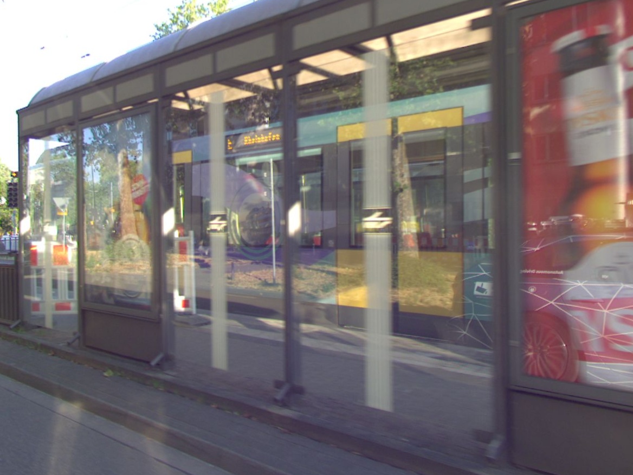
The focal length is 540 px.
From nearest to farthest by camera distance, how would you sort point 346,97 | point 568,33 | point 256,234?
point 568,33 → point 346,97 → point 256,234

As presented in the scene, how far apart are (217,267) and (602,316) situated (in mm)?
3388

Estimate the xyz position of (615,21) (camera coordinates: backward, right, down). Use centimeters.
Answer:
(-254, 131, -93)

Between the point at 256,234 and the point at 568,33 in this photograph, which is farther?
the point at 256,234

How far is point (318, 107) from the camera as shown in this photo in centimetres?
537

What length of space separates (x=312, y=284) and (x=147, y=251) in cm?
265

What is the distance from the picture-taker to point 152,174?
177 inches

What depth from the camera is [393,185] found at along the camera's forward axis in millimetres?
3172

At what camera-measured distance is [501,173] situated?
9.15ft

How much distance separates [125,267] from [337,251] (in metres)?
2.68

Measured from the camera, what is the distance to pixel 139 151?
460cm

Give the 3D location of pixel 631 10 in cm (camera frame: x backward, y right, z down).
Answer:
(-250, 135, -96)

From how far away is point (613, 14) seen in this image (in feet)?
8.34

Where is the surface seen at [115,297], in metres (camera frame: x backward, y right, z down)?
(-9.33, -3.58, 1.04)

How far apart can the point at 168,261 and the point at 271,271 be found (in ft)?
9.26

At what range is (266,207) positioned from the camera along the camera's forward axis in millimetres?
7228

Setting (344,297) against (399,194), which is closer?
(399,194)

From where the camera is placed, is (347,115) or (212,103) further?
(347,115)

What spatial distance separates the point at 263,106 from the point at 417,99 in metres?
1.61

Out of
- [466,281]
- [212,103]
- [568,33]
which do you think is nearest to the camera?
[568,33]

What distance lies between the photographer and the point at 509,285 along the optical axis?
2.77m

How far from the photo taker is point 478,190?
5.59m

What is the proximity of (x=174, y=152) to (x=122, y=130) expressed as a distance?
807 millimetres
